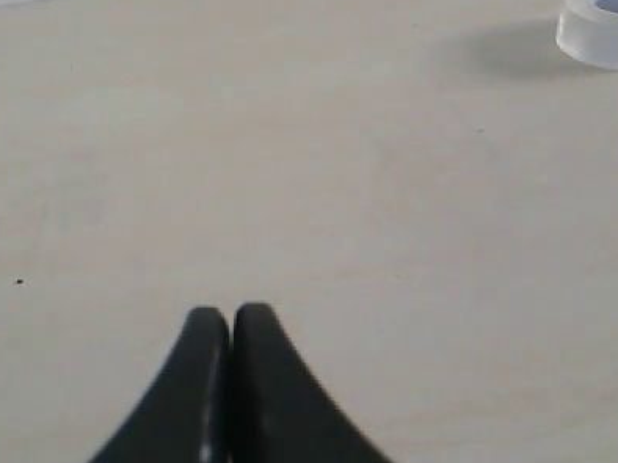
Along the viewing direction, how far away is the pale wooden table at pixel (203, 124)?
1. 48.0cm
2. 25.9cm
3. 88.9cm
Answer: 1. 48.0cm
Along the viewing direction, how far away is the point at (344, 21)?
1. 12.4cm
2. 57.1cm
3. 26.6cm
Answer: 2. 57.1cm
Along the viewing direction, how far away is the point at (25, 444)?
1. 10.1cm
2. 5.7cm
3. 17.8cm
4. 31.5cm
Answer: 4. 31.5cm
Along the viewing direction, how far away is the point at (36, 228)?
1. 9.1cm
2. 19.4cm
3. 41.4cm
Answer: 3. 41.4cm
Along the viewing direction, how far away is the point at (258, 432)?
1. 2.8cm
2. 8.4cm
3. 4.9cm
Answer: 2. 8.4cm
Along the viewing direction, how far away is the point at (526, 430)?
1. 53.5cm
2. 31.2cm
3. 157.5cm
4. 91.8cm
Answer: 2. 31.2cm
